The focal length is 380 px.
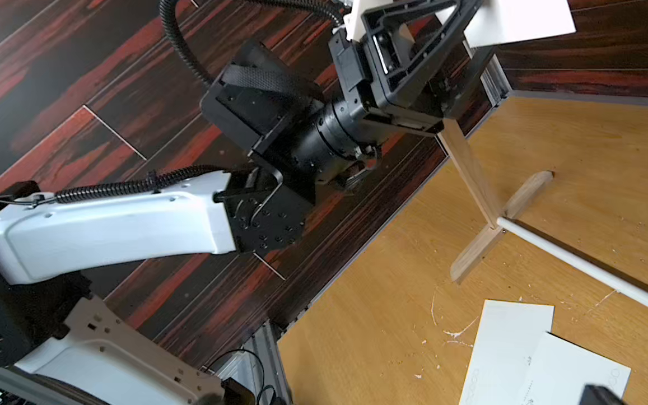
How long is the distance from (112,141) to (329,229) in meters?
0.426

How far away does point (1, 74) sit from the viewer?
2.136 feet

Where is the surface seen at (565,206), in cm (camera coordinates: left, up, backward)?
(-35.6, -0.6, -49.7)

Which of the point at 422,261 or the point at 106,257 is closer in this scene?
the point at 106,257

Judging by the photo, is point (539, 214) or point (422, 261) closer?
point (539, 214)

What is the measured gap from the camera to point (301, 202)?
0.328 m

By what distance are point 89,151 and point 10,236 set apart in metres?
0.412

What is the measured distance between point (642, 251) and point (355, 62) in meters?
0.393

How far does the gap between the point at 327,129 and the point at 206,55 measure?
1.602 ft

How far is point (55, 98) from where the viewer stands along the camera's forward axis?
67.5cm

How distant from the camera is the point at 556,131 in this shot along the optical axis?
24.01 inches

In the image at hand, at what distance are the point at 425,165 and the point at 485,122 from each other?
173 mm

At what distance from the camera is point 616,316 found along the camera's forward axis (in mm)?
359

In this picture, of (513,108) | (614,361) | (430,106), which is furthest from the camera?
(513,108)

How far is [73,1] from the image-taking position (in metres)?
0.645

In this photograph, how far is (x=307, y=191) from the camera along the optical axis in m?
0.332

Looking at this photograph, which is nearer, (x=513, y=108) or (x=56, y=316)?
(x=56, y=316)

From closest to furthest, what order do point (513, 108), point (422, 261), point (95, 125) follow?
point (422, 261), point (95, 125), point (513, 108)

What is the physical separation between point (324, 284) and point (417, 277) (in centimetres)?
32.5

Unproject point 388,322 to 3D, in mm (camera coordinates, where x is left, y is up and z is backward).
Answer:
(-110, -182, -602)

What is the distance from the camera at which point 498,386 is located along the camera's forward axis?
408mm

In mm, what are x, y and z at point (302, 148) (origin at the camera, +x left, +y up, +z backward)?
(14, 42, -316)

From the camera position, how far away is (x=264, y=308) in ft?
2.871
